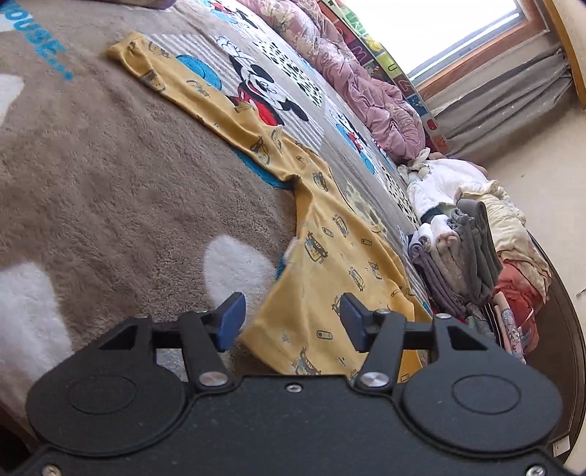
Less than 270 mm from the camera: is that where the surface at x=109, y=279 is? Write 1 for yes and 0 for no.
1
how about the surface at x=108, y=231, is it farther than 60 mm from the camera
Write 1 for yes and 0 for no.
1
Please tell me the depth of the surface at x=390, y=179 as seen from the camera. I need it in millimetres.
1006 mm.
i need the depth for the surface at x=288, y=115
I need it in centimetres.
43.6 cm.
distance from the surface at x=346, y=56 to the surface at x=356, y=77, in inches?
5.7 in.
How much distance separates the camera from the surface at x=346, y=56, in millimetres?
1307 mm.
